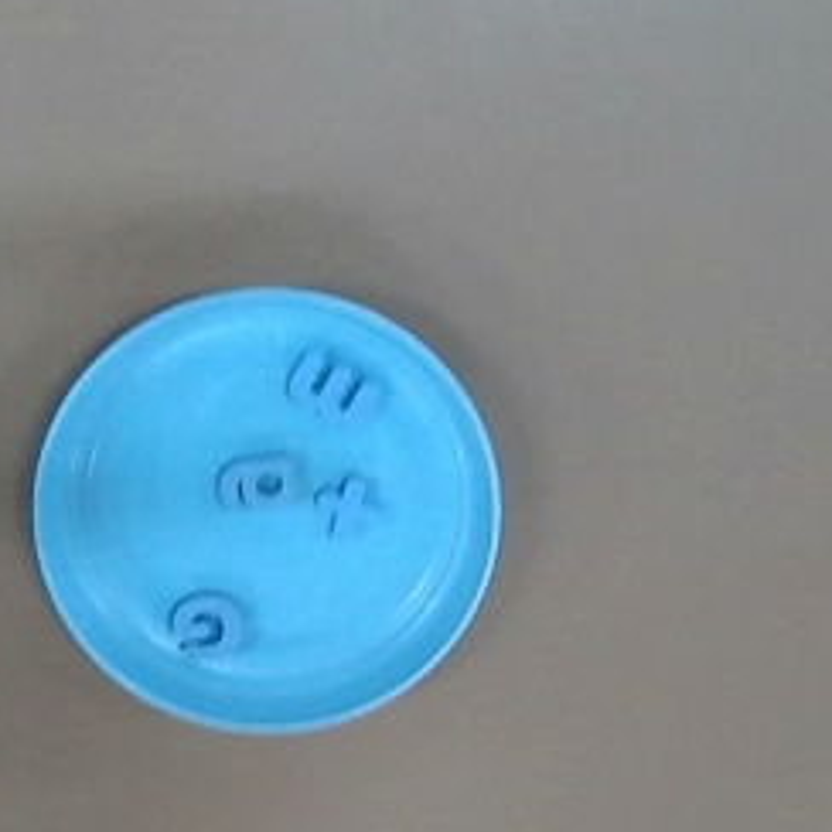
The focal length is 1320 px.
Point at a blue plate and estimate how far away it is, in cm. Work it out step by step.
Position in the image: (267, 472)
Edges: (35, 509), (499, 509)
Size in the image = 499 - 35 = 464 px
Real size: about 19.6 cm
Distance from the camera = focal length * real size / size in the image = 1320 * 19.6 / 464 = 55.8 cm
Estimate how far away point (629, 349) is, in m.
0.562
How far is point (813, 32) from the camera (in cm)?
52.6
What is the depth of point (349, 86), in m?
0.532
